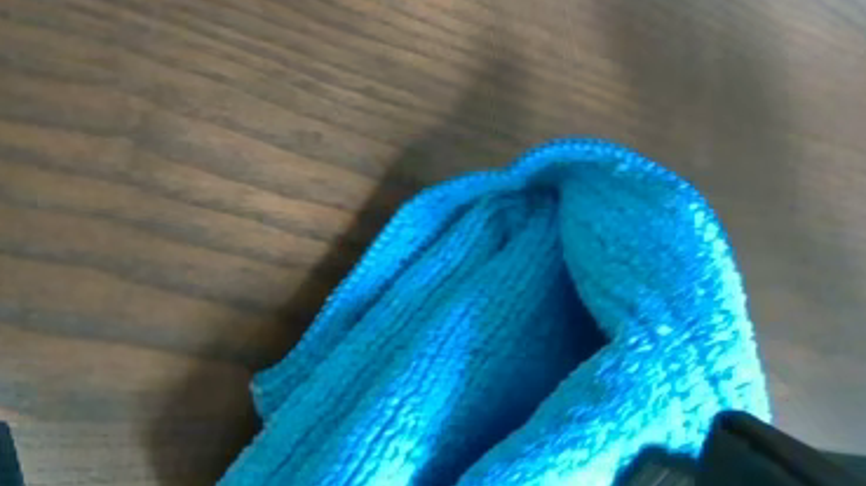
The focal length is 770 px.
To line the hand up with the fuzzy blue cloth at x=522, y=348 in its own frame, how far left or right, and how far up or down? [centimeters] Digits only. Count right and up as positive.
(+4.2, -4.1)
